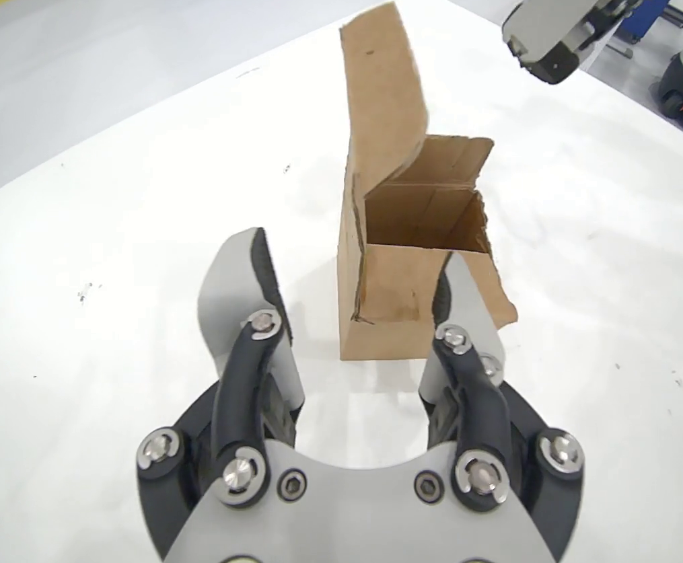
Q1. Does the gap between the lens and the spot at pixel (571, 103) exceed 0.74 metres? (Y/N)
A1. N

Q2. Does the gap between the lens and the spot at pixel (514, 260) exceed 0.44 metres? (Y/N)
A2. N

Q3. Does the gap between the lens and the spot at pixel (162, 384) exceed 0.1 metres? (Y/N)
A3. Y

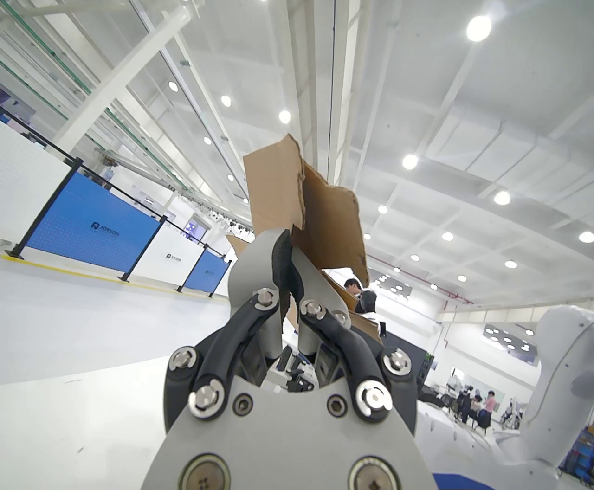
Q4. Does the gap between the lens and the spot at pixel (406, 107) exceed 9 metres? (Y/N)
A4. N

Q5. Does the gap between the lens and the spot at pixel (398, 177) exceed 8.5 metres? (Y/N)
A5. N

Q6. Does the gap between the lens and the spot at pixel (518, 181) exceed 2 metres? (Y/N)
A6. Y

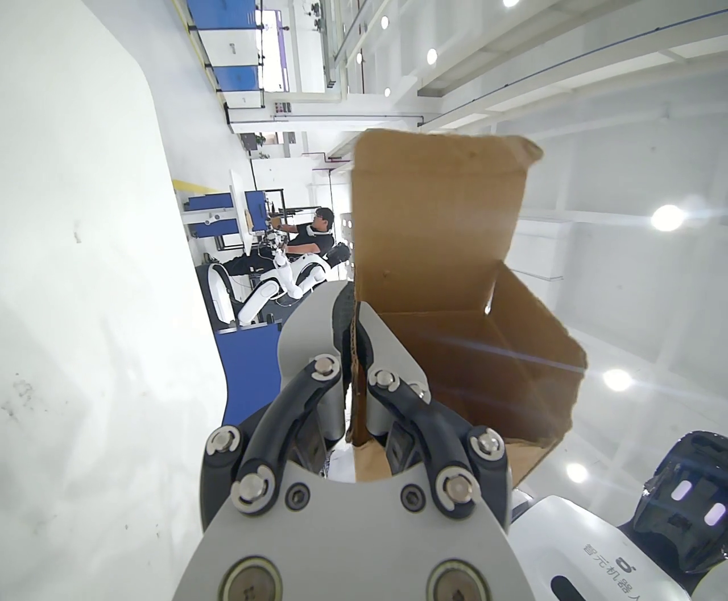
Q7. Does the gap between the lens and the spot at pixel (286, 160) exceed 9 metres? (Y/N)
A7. N

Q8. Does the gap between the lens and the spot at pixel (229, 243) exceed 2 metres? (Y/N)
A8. Y

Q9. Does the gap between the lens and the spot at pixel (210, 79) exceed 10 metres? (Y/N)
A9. N

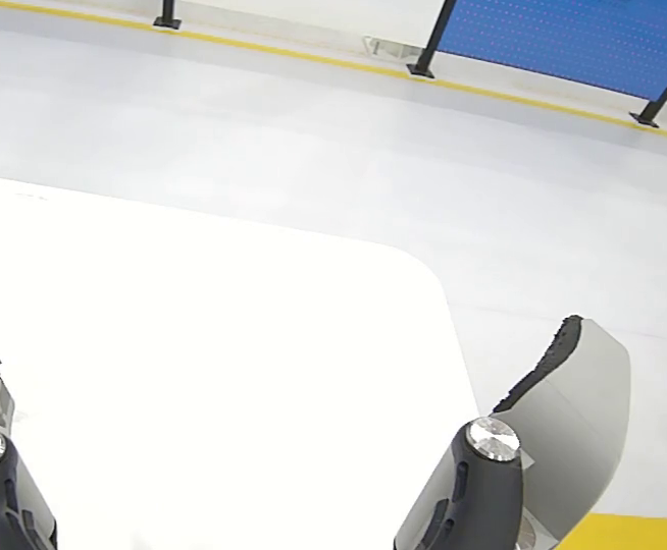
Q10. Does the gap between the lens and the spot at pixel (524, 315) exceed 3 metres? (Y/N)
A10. N

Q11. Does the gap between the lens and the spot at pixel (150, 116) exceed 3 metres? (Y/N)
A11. N

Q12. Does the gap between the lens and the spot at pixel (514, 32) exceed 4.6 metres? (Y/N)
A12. N

